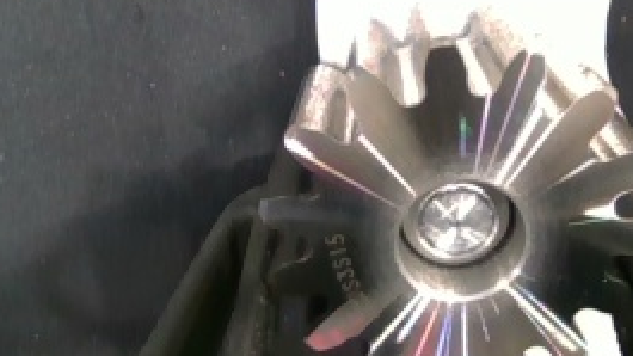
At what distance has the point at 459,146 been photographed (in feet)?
0.310

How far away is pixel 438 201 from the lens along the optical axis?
99 millimetres

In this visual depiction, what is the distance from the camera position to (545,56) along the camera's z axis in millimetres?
96

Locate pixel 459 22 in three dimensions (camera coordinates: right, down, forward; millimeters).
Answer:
(22, -23, 118)

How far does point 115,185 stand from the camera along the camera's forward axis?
0.448ft

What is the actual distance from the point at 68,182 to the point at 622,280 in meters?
0.092

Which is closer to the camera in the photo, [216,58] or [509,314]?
[509,314]

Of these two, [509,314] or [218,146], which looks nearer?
[509,314]

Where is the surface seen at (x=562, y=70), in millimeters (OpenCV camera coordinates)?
(30, -13, 95)

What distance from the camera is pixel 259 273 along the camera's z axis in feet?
0.329

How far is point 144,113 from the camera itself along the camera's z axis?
0.131 metres

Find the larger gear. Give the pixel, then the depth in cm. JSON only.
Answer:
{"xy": [464, 240], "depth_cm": 10.0}

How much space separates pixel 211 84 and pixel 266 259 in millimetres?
37

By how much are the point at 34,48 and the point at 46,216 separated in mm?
30

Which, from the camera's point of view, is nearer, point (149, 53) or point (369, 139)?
point (369, 139)

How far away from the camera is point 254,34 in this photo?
0.125 m

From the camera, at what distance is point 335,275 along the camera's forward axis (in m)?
0.101
